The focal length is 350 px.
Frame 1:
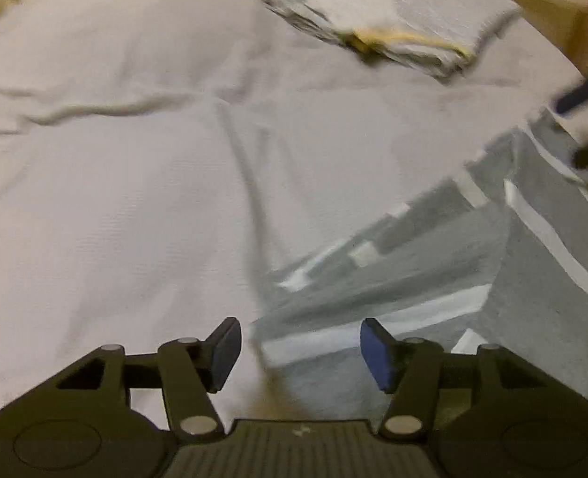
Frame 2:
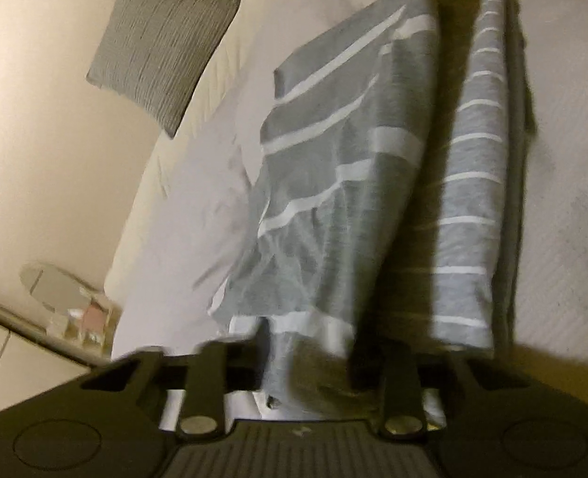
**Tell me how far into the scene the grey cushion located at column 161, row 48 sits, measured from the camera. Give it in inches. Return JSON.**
{"estimate_in": 30.2}

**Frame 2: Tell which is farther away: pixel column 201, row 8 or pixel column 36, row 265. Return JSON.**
{"estimate": "pixel column 36, row 265"}

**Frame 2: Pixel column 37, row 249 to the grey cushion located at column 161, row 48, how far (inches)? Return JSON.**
{"estimate_in": 46.8}

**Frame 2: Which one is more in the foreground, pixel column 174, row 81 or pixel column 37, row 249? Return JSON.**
{"estimate": "pixel column 174, row 81"}

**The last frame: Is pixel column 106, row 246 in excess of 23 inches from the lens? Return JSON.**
{"estimate": true}

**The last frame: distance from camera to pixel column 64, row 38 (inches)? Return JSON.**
{"estimate_in": 33.0}

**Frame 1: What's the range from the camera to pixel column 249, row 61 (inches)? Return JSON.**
{"estimate_in": 13.8}

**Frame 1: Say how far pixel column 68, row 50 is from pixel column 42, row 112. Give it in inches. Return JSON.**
{"estimate_in": 4.8}

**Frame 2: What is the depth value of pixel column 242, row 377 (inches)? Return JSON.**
{"estimate_in": 3.7}

